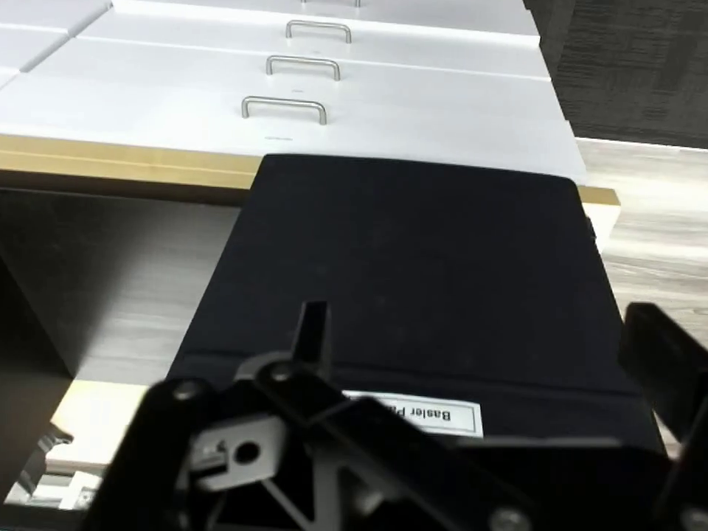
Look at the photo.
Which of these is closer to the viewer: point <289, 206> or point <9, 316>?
Point <289, 206> is closest.
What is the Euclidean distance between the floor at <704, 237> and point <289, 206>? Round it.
Straight line: 69 in.
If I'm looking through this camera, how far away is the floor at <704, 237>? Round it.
The depth is 69 in.
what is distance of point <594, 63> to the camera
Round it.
Roughly 56 in from the viewpoint.
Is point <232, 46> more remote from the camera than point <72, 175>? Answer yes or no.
Yes
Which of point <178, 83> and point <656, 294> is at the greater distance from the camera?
Point <656, 294>, it's more distant.
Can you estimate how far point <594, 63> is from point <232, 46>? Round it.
Roughly 39 in.
